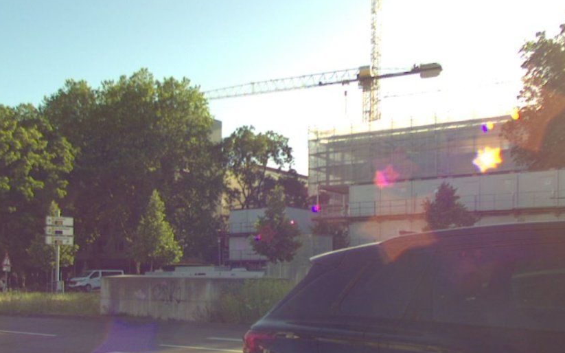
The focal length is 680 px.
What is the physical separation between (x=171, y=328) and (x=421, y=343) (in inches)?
528

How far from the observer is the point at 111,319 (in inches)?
686

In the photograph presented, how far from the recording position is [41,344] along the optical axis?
505 inches

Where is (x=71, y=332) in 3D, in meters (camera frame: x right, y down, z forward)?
(-4.98, 3.53, 15.40)

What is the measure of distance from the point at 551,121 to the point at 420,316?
60191 millimetres

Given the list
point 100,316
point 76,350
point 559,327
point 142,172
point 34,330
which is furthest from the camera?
point 142,172

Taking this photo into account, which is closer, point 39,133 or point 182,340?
point 182,340

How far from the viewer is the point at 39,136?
65798 millimetres

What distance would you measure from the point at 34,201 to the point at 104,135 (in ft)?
60.3

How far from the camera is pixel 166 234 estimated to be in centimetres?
4015

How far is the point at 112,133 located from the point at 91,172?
10.4 m

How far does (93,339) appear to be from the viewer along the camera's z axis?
13.6 meters

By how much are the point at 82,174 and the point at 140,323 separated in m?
54.3

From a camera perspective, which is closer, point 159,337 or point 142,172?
point 159,337

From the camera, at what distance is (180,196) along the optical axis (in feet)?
259

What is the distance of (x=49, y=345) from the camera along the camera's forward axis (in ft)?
41.2

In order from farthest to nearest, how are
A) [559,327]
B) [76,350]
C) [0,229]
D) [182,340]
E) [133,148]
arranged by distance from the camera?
[133,148]
[0,229]
[182,340]
[76,350]
[559,327]

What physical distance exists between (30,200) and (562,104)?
4486 centimetres

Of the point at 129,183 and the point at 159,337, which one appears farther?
the point at 129,183

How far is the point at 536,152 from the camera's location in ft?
207

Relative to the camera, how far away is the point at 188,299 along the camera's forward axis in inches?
648

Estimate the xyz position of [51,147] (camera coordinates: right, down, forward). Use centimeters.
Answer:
(-2278, -292, 6579)

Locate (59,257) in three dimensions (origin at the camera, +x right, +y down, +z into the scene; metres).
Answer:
(-15.02, 5.14, 44.18)
